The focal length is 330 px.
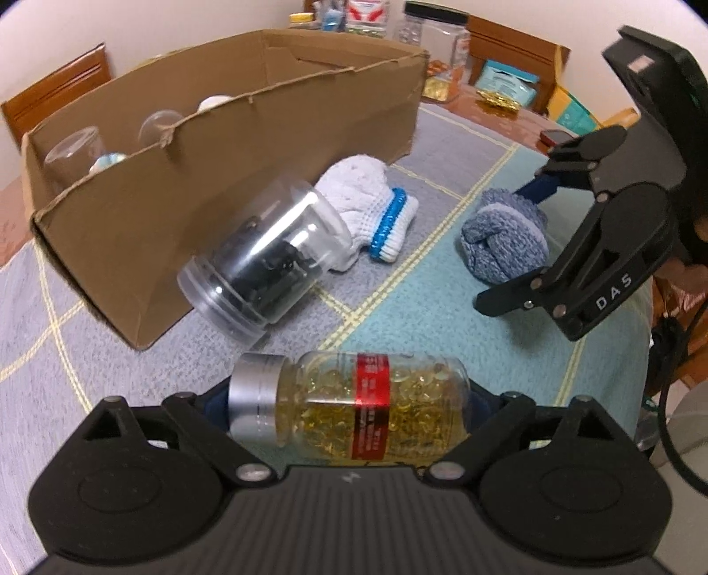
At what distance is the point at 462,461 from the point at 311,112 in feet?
0.560

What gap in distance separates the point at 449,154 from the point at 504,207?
142 millimetres

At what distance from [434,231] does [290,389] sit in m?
0.163

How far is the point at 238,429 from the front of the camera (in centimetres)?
10.9

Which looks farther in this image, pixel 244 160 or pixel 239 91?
pixel 239 91

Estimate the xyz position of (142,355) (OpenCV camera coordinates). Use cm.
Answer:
(-12.0, 3.3, 16.1)

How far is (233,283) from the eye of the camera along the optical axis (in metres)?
0.137

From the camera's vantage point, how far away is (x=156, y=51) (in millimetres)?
751

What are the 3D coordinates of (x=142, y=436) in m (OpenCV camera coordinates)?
(-0.053, 0.035, 0.066)

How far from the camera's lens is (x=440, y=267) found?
0.685ft

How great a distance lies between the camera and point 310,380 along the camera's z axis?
115mm

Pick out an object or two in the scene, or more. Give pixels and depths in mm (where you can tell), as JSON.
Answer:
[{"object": "blue band", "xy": [388, 225]}, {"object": "rolled blue-and-white knit sock", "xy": [496, 248], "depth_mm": 181}, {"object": "open cardboard box", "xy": [221, 155], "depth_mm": 130}]

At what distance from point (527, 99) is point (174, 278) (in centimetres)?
102.0

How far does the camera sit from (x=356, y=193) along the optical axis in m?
0.193

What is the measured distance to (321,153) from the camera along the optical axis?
0.186 meters

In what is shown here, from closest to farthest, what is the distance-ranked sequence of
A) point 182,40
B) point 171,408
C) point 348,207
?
point 171,408
point 348,207
point 182,40

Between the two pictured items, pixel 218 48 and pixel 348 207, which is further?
pixel 218 48

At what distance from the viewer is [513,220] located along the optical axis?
0.584 ft
